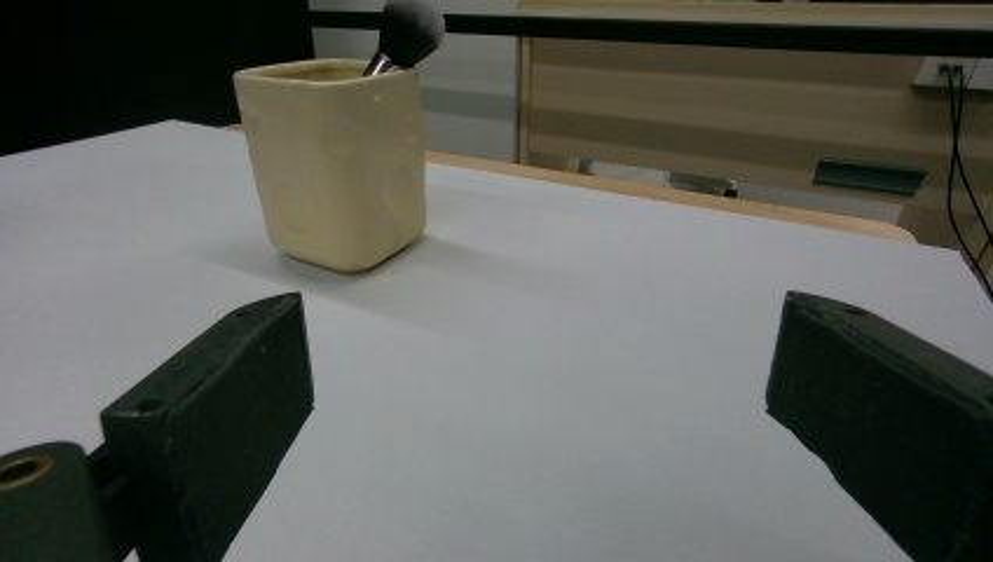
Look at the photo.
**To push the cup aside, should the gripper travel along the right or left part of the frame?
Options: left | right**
left

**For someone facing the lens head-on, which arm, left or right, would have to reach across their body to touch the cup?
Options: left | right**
left

